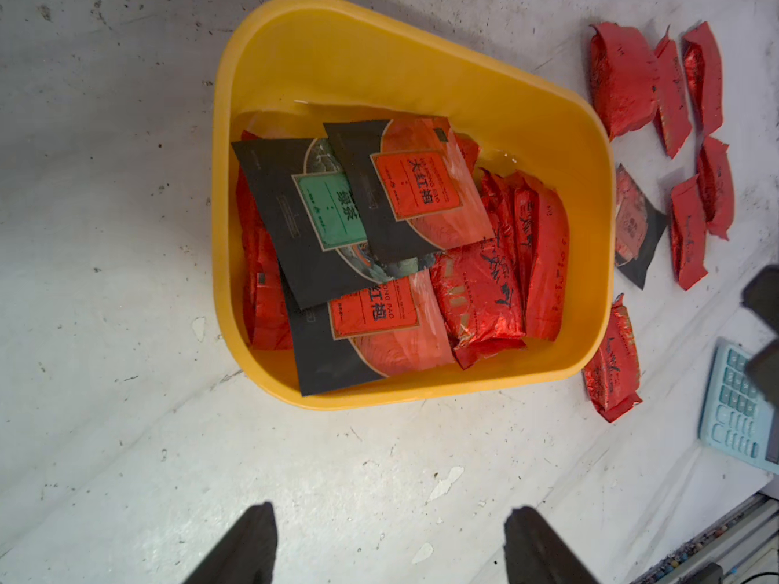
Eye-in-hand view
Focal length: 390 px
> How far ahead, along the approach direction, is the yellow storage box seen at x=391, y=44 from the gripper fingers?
6.0 inches ahead.
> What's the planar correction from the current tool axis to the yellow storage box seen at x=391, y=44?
It's 0.1 inches left and 4.3 inches up.
